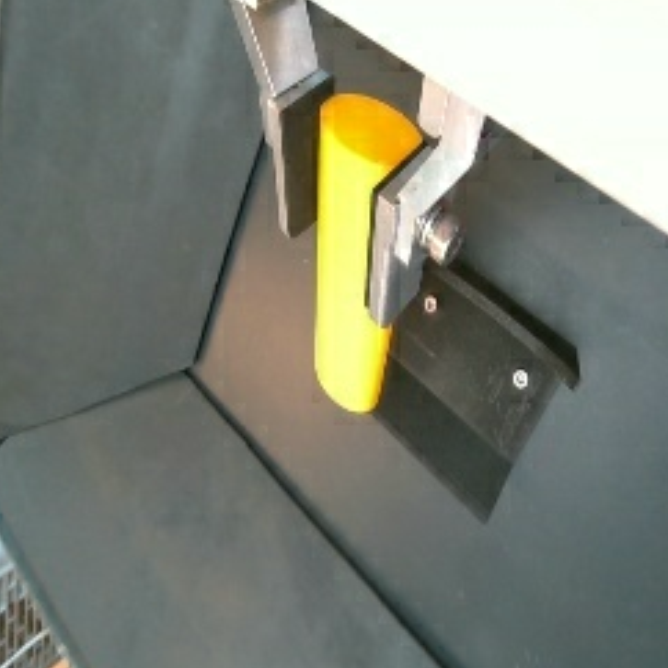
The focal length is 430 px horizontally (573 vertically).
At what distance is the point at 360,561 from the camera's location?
15.64 inches

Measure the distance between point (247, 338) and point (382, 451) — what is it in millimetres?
158

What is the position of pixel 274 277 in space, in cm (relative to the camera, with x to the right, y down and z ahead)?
(-5.6, -4.0, 40.6)

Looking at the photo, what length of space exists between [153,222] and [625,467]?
40.7cm

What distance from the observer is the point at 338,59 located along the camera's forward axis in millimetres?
353

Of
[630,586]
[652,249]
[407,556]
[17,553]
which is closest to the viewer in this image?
[652,249]

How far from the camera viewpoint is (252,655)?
0.367 m

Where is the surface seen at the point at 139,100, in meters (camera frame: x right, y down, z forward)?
(-0.164, -0.147, 0.357)

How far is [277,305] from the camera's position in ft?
1.337

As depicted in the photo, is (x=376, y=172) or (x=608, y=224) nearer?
(x=376, y=172)

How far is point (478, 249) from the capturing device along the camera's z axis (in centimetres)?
32.0

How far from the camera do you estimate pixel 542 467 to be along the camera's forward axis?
0.316m

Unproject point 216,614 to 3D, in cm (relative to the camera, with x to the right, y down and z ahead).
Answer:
(-10.5, 18.8, 37.9)

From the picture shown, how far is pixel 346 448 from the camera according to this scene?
1.282ft

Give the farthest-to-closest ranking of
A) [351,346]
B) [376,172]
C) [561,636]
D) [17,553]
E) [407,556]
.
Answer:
[17,553]
[407,556]
[561,636]
[351,346]
[376,172]

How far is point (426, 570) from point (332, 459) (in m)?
0.107

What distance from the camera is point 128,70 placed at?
34.7 cm

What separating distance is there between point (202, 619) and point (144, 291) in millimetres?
237

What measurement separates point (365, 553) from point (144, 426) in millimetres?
247

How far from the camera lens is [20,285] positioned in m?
0.396

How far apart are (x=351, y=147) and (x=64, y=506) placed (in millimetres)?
435

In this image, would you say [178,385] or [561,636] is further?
[178,385]

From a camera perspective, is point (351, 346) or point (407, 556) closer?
point (351, 346)
